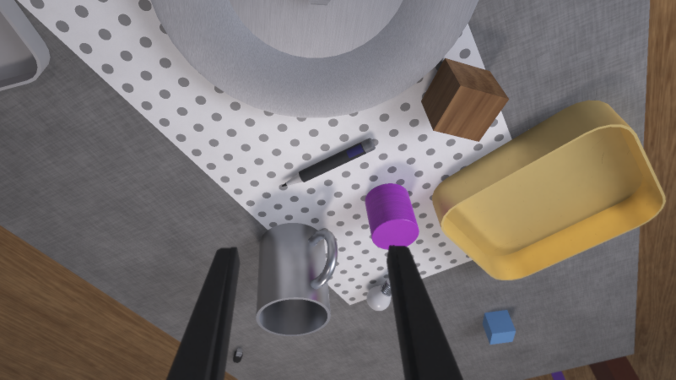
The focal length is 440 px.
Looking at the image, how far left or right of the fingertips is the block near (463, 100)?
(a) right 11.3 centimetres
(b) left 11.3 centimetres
(a)
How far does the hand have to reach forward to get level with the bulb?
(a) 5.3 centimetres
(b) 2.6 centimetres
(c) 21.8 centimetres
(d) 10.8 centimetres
(c)
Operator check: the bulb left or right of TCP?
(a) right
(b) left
(a)
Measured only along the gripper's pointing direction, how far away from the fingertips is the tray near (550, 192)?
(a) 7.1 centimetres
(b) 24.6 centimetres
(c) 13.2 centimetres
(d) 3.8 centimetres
(b)
